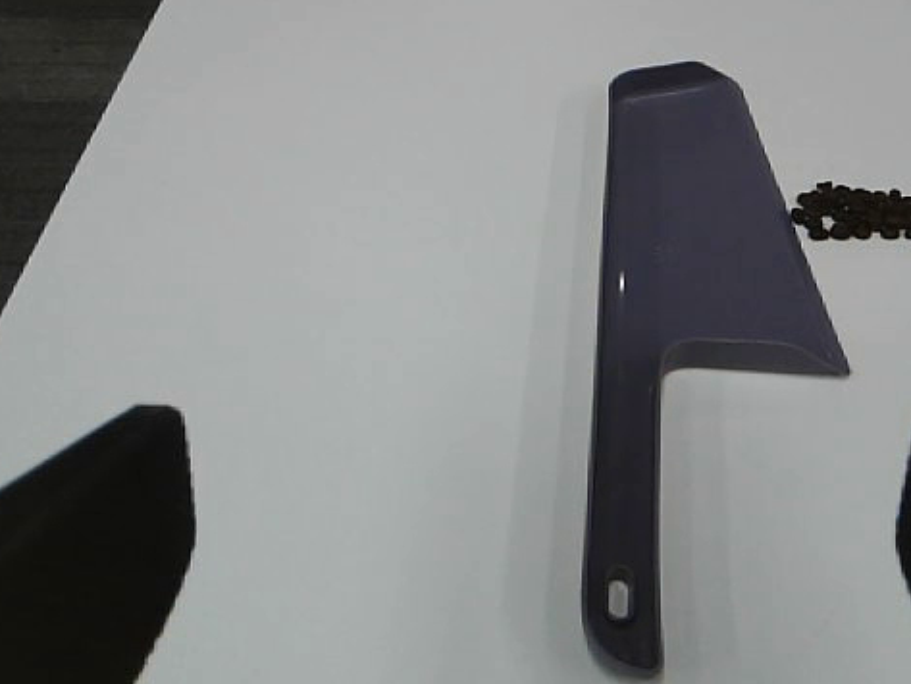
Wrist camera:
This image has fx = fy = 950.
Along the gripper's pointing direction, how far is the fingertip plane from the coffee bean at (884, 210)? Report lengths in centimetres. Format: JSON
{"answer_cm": 37.0}
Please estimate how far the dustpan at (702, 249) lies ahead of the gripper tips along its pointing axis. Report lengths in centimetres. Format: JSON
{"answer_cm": 34.0}
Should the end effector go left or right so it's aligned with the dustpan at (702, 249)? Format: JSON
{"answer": "right"}
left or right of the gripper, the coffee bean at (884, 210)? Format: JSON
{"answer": "right"}
